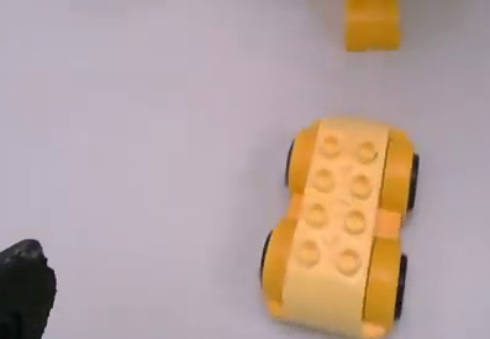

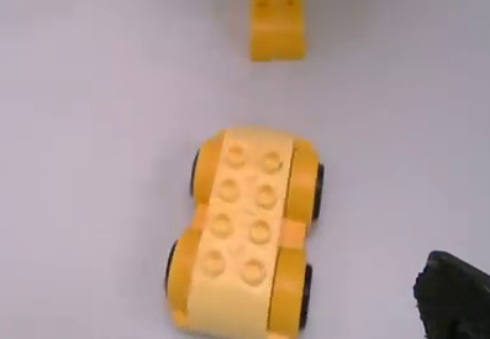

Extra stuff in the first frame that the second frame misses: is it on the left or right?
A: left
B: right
A
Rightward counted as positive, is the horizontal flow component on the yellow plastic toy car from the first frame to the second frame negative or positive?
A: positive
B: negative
B
